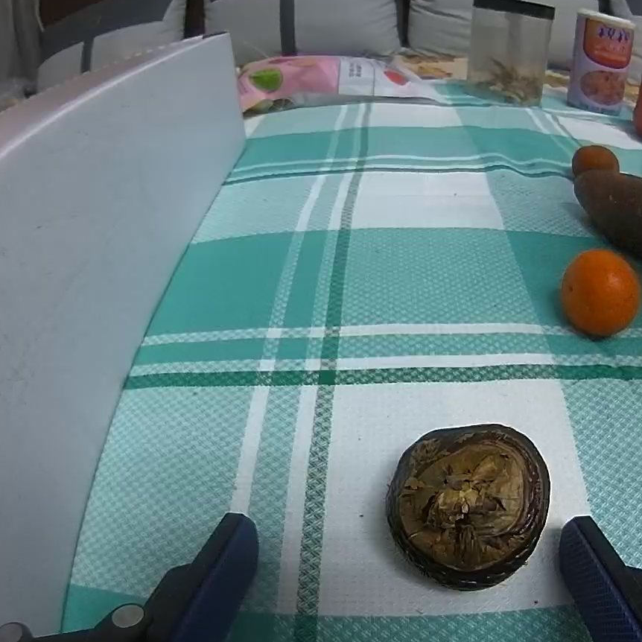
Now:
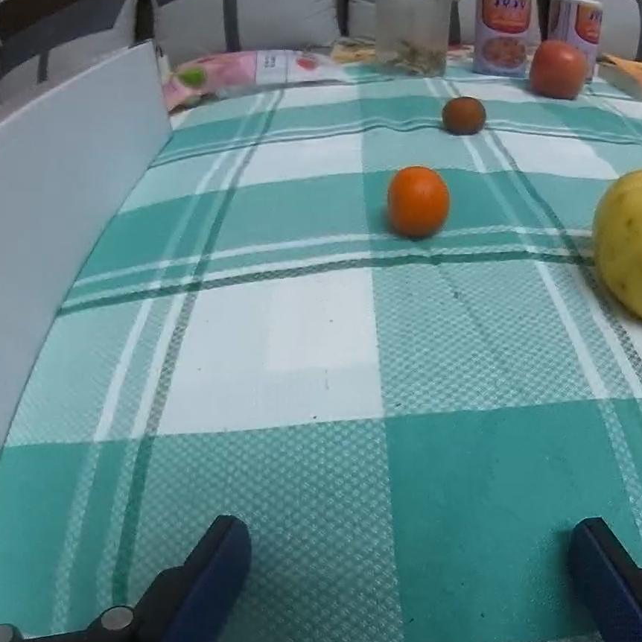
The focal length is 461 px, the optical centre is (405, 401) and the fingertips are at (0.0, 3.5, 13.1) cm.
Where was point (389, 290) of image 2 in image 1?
[588, 417]
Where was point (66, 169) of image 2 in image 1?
[134, 186]
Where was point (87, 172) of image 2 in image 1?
[159, 190]
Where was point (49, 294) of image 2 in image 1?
[114, 359]
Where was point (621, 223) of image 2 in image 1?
out of view
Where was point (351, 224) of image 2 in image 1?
[516, 308]
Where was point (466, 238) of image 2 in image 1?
out of view
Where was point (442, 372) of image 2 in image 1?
out of view
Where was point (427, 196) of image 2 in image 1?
[618, 294]
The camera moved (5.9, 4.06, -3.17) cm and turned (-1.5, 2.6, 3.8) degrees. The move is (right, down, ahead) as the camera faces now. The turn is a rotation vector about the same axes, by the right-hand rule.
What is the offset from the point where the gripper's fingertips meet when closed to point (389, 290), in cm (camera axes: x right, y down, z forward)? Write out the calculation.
Match in image 1: (588, 417)
Lens distortion: small
Corrected for the turn = (588, 417) rotated by (1.5, -2.6, -3.8) degrees = (564, 393)
Disparity in x = 564 - 389 = 175 px
Pixels from centre = 564 - 405 = 159 px
Depth = (focal length * move right - pixels from centre * move ahead) / disparity = (461 * 5.9 - 159 * (-3.17)) / 175 = (2719.9 - (-504.03)) / 175 = 3223.93 / 175 = 18.4 cm
Right of the camera = (x - centre x) * depth / focal length = (389 - 405) * 18.4 / 461 = -0.6 cm
Down from the camera = (y - centre y) * depth / focal length = (290 - 401) * 18.4 / 461 = -4.4 cm
From the fingertips = (right, down, depth) - fingertips = (-0.6, -4.4, 18.4) - (0.0, 3.5, 13.1) = (-0.6, -7.9, 5.3) cm
If I closed now, would that point be between the fingertips? no
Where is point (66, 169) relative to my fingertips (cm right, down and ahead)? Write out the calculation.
Match in image 1: (134, 186)
Lens distortion: too large to triangulate
Estimated depth: about 17.3 cm
Right of the camera: about -18.2 cm
Down from the camera: about -12.4 cm
From the fingertips = (right, down, depth) - fingertips = (-18.2, -12.4, 17.3) - (0.0, 3.5, 13.1) = (-18.2, -15.9, 4.2) cm
If I closed now, would that point be between the fingertips? no
